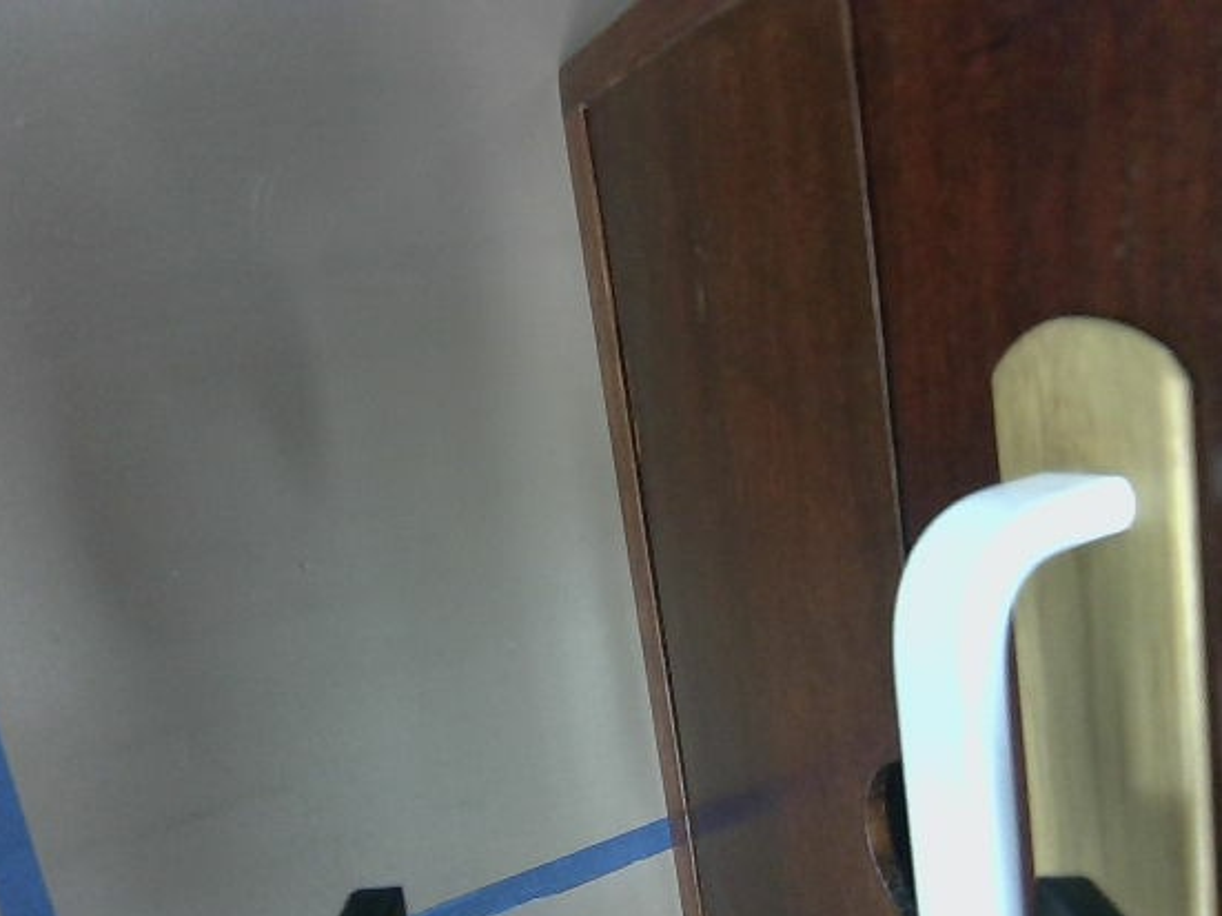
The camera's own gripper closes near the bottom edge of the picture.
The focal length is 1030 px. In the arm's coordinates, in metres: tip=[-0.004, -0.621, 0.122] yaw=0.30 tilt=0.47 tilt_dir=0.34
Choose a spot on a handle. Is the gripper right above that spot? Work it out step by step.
Handle: at (963, 777)
Spot straight below the gripper: (472, 719)
Gap right in the picture ~ 0.014 m
Gap up in the picture ~ 0.029 m, after correcting for the viewing angle (in raw pixels, the point is below the landing spot)
Picture right, in the arm's axes = (cos(yaw), sin(yaw)) = (cos(0.30), sin(0.30)) = (0.955, 0.296)
Picture up, in the arm's axes = (-sin(yaw), cos(yaw)) = (-0.296, 0.955)
Move = gap right * picture right + gap up * picture up = 0.014 * (0.955, 0.296) + 0.029 * (-0.296, 0.955) = (0.005, 0.032) m
Target = tip + move = (-0.004, -0.621) + (0.005, 0.032) = (0.001, -0.589) m
Distance to move = sqrt(0.005**2 + 0.032**2) = 0.032 m
Lined up (within 0.02 m)? 0.032 >= 0.02, so no
